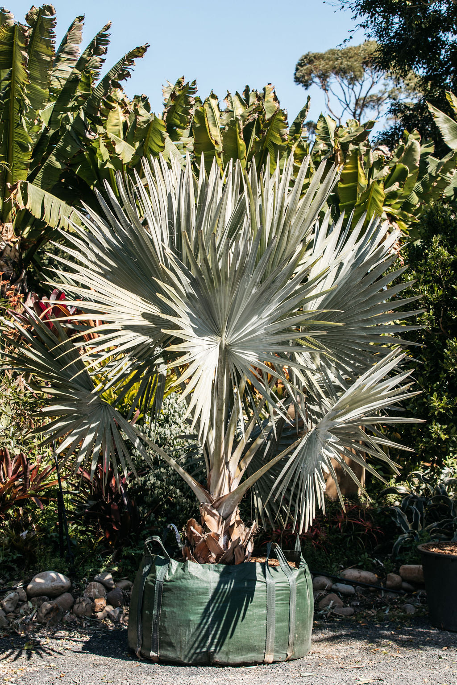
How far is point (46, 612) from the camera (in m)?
4.75
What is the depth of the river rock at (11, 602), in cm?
481.8
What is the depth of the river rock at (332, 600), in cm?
539.1
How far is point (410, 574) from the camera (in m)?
5.70
